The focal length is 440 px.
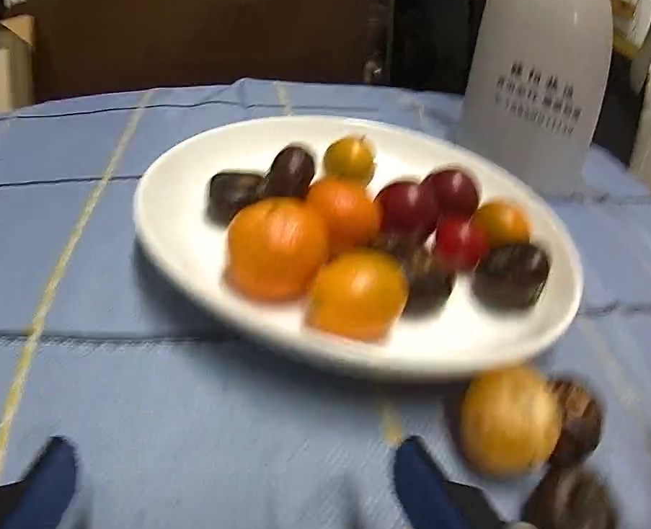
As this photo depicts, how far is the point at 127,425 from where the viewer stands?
0.486ft

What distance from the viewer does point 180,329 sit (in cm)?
19.3

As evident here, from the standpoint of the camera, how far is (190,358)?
180 mm

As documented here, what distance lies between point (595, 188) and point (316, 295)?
16.97 inches

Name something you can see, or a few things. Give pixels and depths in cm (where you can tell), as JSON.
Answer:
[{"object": "tall white jug", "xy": [539, 52], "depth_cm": 32.3}, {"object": "white plate", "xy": [167, 239]}, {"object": "yellow-orange fruit", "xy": [511, 419], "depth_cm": 14.3}]

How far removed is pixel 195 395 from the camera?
6.51 inches

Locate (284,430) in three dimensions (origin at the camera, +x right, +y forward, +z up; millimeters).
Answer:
(-14, 159, -63)

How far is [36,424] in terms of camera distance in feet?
0.455

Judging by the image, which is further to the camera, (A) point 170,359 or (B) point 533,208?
(B) point 533,208

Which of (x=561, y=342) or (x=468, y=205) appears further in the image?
(x=468, y=205)

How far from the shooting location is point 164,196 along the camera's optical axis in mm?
235

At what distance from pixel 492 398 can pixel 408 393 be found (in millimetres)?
43

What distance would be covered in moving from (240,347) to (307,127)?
20.9 cm

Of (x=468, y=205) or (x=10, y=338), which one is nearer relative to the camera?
(x=10, y=338)

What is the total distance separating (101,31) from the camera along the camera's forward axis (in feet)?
2.803

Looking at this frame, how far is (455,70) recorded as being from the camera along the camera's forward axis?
1072 mm

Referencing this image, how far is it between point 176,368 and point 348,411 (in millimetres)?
74

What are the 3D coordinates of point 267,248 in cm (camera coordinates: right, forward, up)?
(-2.4, 18.5, 0.7)
